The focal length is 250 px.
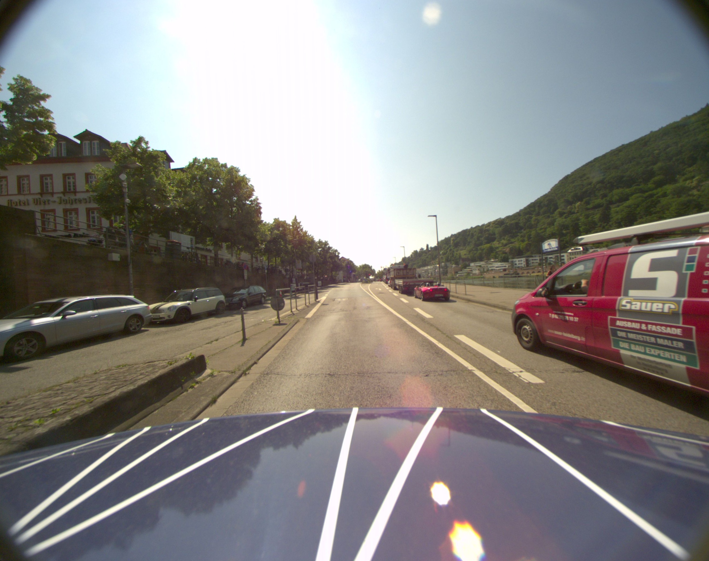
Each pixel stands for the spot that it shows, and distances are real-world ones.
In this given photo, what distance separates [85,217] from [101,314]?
26357mm

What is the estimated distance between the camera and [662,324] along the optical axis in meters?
2.66

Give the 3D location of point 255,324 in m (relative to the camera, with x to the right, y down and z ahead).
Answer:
(-4.32, 1.75, 10.65)

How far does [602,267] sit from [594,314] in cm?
67

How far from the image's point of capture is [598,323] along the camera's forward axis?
338 centimetres

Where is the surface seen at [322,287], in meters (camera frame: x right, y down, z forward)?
(-5.82, 0.72, 42.80)

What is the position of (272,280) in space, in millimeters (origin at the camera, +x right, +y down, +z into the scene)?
(-9151, -311, 27167)

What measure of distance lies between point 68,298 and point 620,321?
606 inches

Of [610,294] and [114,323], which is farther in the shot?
[114,323]

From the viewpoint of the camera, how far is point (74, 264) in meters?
9.60

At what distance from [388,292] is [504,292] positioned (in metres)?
10.5

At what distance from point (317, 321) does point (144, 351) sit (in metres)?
5.50

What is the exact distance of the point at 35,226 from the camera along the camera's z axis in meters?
8.87

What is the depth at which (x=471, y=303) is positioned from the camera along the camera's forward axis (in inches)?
565

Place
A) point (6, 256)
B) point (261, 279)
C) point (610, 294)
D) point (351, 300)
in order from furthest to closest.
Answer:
1. point (261, 279)
2. point (351, 300)
3. point (6, 256)
4. point (610, 294)

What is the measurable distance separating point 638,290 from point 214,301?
49.0 ft

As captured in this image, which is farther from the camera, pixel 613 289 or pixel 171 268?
pixel 171 268

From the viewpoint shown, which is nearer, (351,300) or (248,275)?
(351,300)

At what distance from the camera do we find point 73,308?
7.37 meters

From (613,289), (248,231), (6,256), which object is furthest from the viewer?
(248,231)

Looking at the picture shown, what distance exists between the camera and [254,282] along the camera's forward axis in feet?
76.4

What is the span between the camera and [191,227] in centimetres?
2461

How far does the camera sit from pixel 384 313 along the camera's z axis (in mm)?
11728
